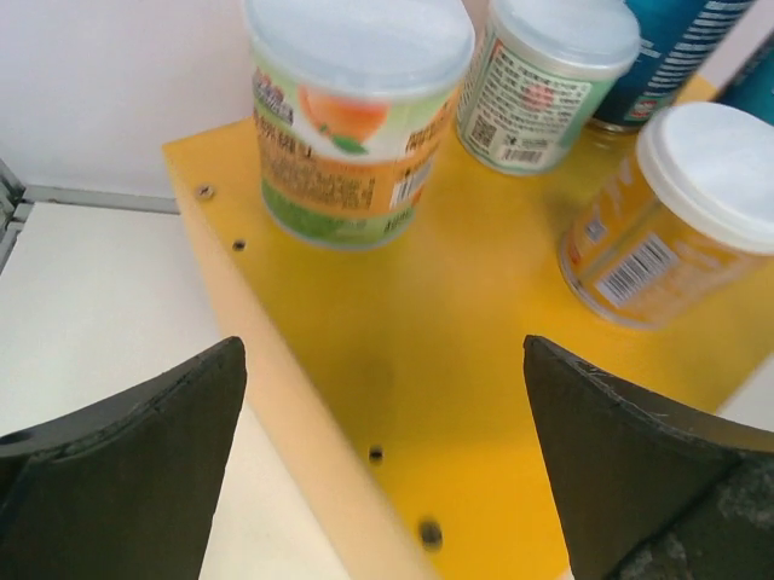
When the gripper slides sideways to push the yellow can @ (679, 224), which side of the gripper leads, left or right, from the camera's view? right
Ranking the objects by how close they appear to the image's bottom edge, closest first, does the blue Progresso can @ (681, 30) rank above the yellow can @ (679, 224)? no
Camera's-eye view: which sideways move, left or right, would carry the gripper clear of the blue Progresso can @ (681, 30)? left
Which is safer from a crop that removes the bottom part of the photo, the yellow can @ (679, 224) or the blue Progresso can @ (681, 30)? the blue Progresso can
